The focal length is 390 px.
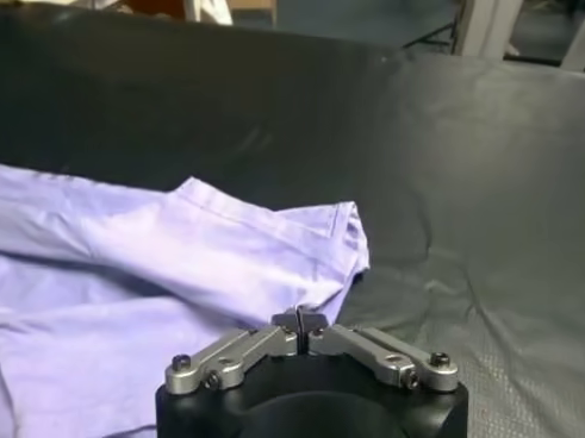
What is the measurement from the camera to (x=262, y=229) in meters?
0.286

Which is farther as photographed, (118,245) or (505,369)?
(118,245)

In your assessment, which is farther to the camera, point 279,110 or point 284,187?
point 279,110

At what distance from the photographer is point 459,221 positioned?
31.6 cm

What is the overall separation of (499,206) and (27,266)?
0.372m

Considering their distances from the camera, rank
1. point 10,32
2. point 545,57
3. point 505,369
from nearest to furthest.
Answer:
point 505,369 → point 10,32 → point 545,57

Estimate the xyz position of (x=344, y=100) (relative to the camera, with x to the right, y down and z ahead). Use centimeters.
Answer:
(5.8, -13.3, 44.3)

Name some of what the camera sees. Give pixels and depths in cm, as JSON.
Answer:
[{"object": "shirt", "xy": [109, 286], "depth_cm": 26.9}]

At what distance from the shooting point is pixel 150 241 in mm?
270

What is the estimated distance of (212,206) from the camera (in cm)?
30.2

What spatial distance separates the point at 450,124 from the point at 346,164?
0.419 ft

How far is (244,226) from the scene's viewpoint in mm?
288

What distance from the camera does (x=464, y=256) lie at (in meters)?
0.293

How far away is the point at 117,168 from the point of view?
1.219 feet

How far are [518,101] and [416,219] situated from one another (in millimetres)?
225

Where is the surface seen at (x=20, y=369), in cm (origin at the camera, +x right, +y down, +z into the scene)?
(-17.5, 9.7, 24.2)

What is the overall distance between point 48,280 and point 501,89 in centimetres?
48.7

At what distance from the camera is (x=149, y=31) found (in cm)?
59.3
